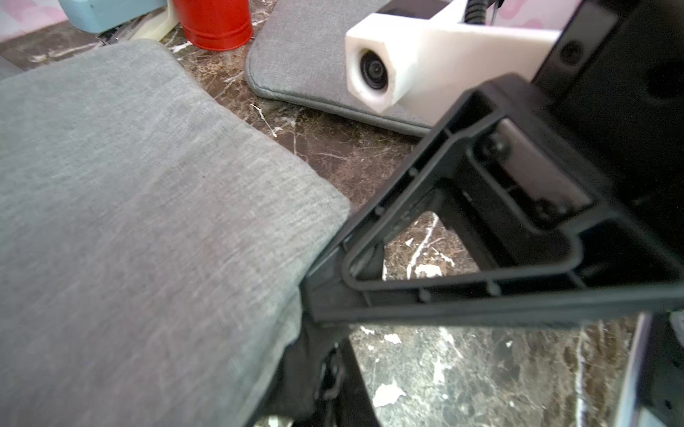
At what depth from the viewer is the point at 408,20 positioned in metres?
0.10

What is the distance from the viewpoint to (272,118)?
11.03 inches

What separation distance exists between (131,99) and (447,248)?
0.27 m

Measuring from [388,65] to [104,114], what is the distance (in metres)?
0.15

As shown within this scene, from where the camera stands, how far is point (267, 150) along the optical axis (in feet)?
0.30

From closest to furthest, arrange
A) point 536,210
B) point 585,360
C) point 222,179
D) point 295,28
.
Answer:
point 536,210, point 222,179, point 585,360, point 295,28

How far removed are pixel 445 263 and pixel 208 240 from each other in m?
0.22

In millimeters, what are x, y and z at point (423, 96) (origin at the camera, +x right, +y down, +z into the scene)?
(43, -52, 115)

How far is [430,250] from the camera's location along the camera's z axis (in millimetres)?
238

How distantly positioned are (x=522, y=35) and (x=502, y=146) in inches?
1.65

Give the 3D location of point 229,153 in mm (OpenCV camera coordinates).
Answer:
(-44, -23, 100)

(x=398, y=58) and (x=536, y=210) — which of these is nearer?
(x=536, y=210)

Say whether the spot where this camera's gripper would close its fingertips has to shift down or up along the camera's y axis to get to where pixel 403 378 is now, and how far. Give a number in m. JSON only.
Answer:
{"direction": "down", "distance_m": 0.075}

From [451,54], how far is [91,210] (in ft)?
0.53

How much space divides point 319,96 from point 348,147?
6.2 centimetres

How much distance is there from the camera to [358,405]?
2.42 inches

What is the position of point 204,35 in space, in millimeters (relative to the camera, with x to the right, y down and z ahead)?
(-163, -207, 299)

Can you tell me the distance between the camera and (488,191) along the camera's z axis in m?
0.07

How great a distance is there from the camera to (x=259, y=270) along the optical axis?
0.208ft

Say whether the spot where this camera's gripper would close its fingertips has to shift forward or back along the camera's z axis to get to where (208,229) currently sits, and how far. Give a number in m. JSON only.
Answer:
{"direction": "back", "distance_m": 0.019}

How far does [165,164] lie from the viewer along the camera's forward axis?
0.11 m

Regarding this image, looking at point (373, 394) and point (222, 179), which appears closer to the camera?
point (222, 179)

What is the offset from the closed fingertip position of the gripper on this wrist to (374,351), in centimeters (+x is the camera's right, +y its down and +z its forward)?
(3.2, 5.7, 10.2)

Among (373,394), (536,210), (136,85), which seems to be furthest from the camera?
(373,394)

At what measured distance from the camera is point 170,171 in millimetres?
104

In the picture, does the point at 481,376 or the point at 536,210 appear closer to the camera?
the point at 536,210

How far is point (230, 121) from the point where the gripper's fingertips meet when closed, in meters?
0.11
